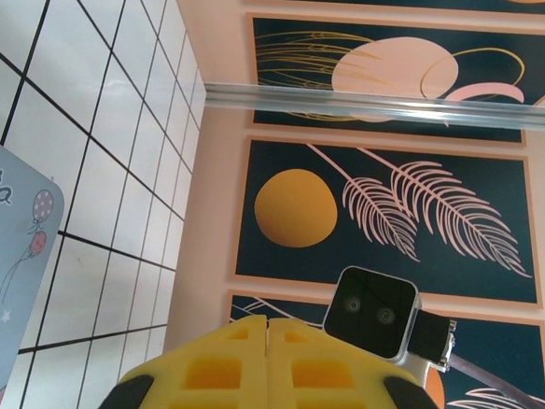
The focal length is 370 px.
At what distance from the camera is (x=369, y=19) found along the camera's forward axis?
0.62 m

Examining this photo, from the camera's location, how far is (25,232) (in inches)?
6.97

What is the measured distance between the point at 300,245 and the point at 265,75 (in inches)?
14.89

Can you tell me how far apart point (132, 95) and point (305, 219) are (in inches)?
17.97

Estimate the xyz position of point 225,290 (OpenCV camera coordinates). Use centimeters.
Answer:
(-9.7, 17.7, 75.8)

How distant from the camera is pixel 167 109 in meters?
0.58

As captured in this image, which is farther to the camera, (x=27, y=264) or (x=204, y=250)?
(x=204, y=250)

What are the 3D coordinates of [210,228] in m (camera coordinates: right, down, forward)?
(-0.132, 0.050, 0.781)

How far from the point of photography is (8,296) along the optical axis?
170mm

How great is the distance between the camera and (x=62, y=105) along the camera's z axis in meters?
0.31

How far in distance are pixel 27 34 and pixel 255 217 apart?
577 mm

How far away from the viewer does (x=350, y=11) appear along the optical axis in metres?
0.61

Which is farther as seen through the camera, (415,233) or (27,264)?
(415,233)

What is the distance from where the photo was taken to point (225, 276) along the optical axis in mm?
767

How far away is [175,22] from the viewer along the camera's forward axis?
0.58 m

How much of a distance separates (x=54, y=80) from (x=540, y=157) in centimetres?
93.4

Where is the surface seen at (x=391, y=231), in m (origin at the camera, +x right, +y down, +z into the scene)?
(0.251, 0.056, 0.788)

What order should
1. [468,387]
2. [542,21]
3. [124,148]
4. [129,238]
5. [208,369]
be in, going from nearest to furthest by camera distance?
1. [208,369]
2. [124,148]
3. [129,238]
4. [542,21]
5. [468,387]

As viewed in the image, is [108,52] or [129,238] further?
[129,238]

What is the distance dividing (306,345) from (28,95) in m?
0.29

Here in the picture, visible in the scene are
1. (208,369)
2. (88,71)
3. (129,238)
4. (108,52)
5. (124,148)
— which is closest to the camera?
(208,369)

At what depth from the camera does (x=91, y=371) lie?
0.41m

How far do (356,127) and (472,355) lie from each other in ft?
1.72
